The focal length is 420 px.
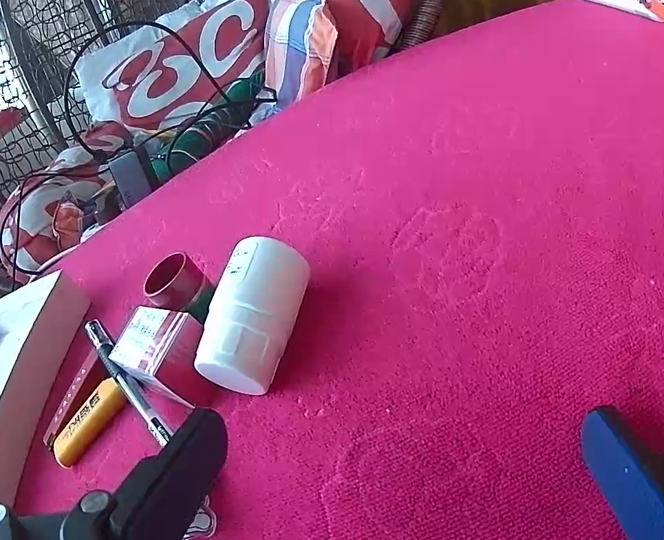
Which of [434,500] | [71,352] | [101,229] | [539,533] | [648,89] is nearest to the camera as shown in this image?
[539,533]

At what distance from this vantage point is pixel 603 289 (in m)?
0.126

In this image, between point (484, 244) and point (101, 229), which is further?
point (101, 229)

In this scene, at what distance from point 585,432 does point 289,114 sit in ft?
1.207

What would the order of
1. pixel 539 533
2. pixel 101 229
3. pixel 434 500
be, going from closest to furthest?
pixel 539 533, pixel 434 500, pixel 101 229

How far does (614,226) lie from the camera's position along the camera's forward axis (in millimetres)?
140

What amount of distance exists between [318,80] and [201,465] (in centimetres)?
39.0

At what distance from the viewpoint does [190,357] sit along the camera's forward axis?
17.4cm

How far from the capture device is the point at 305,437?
0.479 ft

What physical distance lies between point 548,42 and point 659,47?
3.73 inches

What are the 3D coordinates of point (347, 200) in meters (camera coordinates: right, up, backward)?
(0.008, 0.039, -0.238)

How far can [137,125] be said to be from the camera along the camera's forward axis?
0.733m

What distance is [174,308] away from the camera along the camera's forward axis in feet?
0.622

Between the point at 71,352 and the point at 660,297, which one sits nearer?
the point at 660,297

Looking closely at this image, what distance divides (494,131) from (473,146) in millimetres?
17

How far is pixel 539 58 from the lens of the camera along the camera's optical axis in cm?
26.2

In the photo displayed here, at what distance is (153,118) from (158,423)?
718 millimetres

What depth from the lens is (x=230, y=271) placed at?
0.571 feet

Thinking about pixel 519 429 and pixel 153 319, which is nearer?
pixel 519 429

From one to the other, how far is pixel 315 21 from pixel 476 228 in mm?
311

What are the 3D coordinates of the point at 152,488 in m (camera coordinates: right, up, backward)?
(-0.041, -0.046, -0.077)

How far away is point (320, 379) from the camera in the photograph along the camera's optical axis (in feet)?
0.529

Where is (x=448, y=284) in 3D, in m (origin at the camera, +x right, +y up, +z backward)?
(0.046, -0.005, -0.163)
